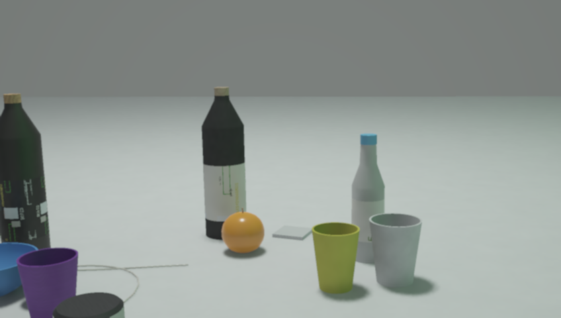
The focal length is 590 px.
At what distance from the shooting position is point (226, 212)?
1206 millimetres

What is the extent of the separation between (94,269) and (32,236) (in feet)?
0.510

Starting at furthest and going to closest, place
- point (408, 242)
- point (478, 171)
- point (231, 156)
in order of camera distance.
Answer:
point (478, 171) → point (231, 156) → point (408, 242)

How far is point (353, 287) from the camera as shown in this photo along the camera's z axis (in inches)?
37.58

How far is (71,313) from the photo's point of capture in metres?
0.617

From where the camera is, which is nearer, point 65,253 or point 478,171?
point 65,253

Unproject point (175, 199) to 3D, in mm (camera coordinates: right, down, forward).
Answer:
(-281, 107, 1578)

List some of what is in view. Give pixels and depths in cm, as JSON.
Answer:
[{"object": "bottle", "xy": [223, 163], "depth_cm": 118.9}, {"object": "cup", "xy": [47, 279], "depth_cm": 80.0}]

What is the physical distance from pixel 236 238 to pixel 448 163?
1.142m

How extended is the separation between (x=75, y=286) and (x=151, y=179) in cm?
100.8

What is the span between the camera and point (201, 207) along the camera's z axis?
58.37 inches

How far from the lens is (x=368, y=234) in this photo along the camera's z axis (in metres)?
1.054

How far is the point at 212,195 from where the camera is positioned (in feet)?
3.959

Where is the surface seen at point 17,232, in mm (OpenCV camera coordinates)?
(-491, 138, 1099)

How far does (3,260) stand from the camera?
1.024 metres

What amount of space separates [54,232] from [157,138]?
4.946ft

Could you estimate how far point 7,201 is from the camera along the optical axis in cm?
108.9

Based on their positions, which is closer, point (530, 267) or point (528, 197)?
point (530, 267)
